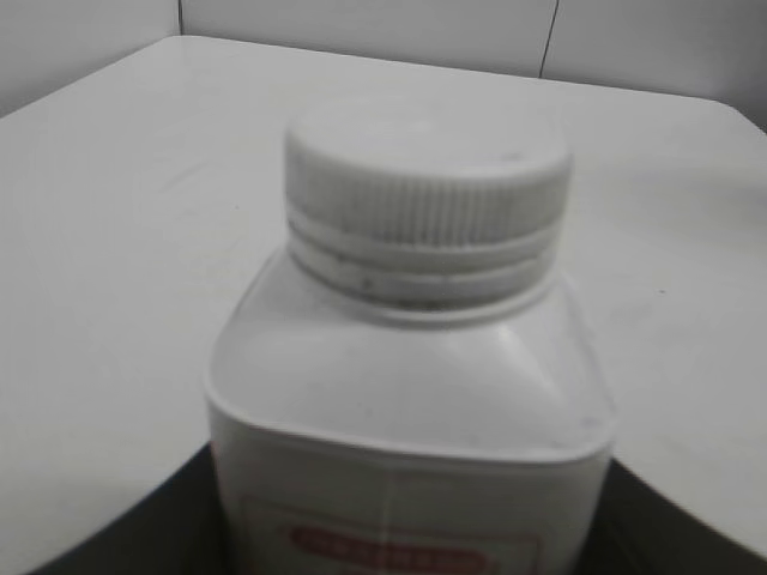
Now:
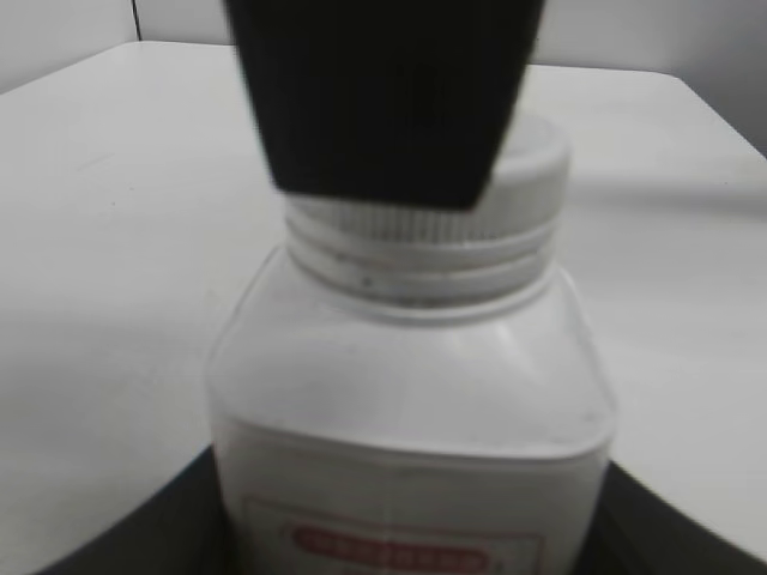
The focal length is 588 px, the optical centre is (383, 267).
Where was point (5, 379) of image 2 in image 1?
[181, 423]
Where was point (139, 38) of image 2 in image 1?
[181, 32]
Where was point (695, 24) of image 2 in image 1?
[746, 54]
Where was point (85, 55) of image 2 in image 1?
[130, 48]
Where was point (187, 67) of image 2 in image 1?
[240, 68]
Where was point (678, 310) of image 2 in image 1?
out of view
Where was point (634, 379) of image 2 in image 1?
out of view
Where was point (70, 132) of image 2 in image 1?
[145, 136]
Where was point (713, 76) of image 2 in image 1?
[758, 105]
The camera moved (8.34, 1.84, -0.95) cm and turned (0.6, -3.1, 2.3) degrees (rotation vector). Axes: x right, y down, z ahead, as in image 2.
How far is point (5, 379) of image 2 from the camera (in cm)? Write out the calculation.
In image 1: (181, 423)
Lens distortion: small
With the camera's turn undone = (181, 423) rotated by (-0.6, 3.1, -2.3) degrees = (222, 434)
Shift in x = 222 - 5 = 217 px
Pixels from centre = 222 - 383 = -161 px
Depth = (focal length * move right - pixels from centre * move ahead) / shift = (588 * 8.34 - (-161) * (-0.95)) / 217 = (4903.92 - 152.95) / 217 = 4750.97 / 217 = 21.9 cm
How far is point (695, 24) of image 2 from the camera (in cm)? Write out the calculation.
In image 1: (746, 54)
Lens distortion: small
With the camera's turn undone = (746, 54) rotated by (-0.6, 3.1, -2.3) degrees = (781, 38)
Shift in x = 781 - 695 = 86 px
Pixels from centre = 781 - 383 = 398 px
Depth = (focal length * move right - pixels from centre * move ahead) / shift = (588 * 8.34 - 398 * (-0.95)) / 86 = (4903.92 - (-378.1)) / 86 = 5282.02 / 86 = 61.4 cm
